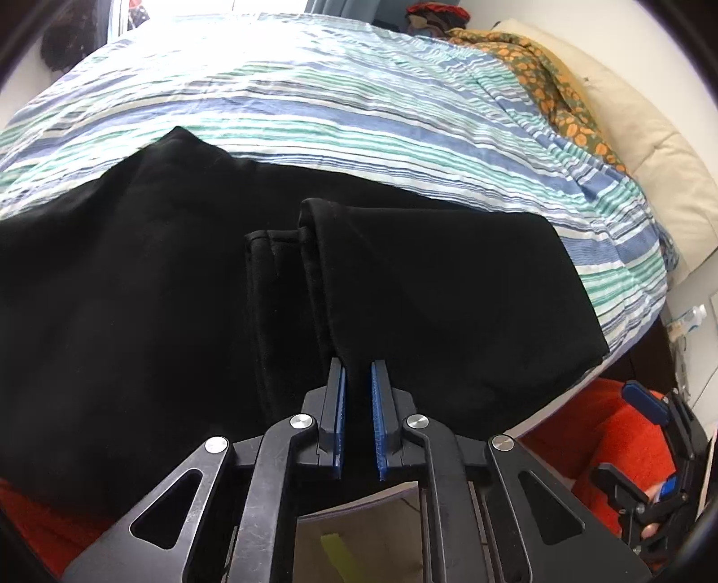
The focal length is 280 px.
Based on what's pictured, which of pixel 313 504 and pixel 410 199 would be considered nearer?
pixel 313 504

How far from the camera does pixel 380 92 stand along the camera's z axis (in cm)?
37.7

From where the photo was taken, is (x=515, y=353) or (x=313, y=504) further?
(x=515, y=353)

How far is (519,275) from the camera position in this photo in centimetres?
19.4

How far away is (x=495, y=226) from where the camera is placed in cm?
20.0

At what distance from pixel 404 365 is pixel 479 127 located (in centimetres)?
55.7

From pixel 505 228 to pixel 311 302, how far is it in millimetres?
172

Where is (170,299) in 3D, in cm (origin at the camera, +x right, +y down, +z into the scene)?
(-9.0, 0.1, 11.2)

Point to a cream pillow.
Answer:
(646, 135)

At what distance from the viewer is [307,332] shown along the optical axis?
0.437 feet

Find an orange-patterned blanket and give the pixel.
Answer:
[557, 90]

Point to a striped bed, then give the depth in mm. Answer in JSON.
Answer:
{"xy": [341, 103], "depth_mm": 308}

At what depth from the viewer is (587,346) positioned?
0.611ft

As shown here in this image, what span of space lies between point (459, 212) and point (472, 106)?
0.604 m

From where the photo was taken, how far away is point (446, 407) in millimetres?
138

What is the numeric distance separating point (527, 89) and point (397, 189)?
3.251 feet

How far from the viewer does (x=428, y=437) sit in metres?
0.069

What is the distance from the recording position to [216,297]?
4.88 inches

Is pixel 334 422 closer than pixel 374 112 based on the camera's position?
Yes

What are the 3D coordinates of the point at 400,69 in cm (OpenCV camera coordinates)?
(12.1, -62.1, 55.8)
